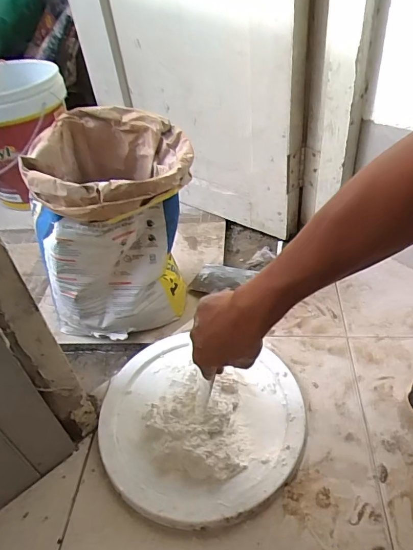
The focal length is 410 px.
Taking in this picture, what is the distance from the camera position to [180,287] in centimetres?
82.8

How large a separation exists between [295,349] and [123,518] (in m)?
0.37

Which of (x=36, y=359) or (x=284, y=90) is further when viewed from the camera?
(x=284, y=90)

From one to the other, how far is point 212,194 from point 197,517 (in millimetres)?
788

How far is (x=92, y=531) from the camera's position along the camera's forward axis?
1.728 feet

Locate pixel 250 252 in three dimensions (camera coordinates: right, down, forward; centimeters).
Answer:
(11.2, -5.8, 104.1)

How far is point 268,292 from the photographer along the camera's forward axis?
1.282 feet

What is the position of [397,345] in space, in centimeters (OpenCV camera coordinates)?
(33.1, 12.2, 70.5)

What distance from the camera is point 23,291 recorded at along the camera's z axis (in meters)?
0.44

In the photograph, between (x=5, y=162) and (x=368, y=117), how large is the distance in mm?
952

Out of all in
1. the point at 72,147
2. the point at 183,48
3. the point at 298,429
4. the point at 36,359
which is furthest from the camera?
the point at 183,48

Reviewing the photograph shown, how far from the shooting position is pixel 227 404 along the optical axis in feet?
1.95

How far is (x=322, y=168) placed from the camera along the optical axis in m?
0.85

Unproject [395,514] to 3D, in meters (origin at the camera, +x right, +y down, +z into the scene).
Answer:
(0.237, 0.301, 0.511)

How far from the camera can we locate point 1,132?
3.609ft

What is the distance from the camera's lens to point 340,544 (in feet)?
1.59

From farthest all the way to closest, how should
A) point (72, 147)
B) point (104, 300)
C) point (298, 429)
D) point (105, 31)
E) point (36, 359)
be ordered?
1. point (105, 31)
2. point (104, 300)
3. point (72, 147)
4. point (298, 429)
5. point (36, 359)

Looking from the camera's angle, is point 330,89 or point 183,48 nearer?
point 330,89

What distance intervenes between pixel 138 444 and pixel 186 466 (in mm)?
77

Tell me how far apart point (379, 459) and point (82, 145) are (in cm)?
64.9

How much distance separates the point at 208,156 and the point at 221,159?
40 mm

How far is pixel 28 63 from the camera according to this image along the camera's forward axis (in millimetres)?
1218

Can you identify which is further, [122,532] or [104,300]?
[104,300]
